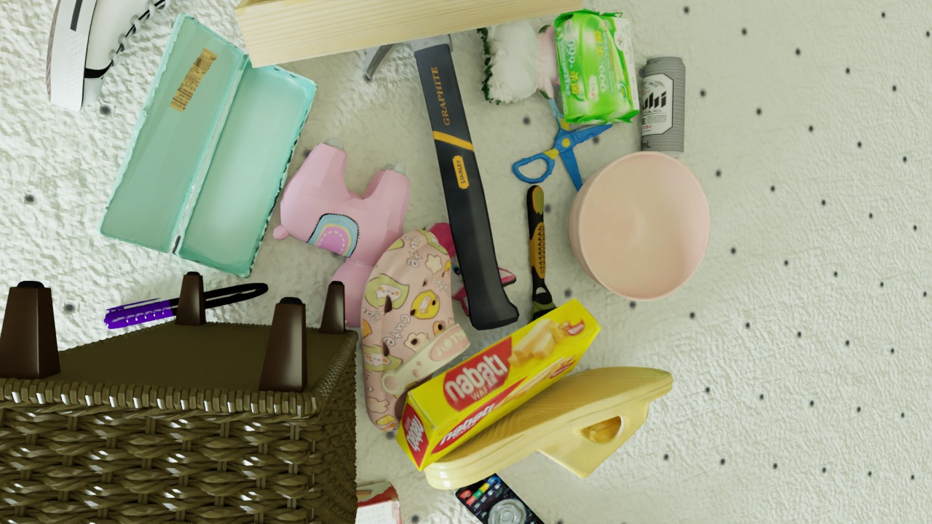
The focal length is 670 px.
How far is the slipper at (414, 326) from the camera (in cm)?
58.6
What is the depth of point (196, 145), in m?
0.533
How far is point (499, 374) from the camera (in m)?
0.598
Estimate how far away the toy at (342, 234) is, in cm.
59.6
